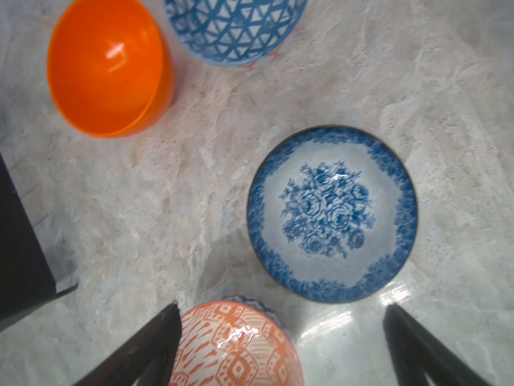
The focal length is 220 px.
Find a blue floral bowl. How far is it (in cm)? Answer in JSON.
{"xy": [332, 203], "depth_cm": 19.8}
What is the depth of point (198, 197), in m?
0.229
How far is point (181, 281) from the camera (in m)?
0.235
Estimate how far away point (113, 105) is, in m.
0.212
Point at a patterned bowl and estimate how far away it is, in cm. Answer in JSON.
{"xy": [235, 349], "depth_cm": 21.6}
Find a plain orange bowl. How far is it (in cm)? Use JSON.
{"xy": [109, 60], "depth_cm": 20.5}
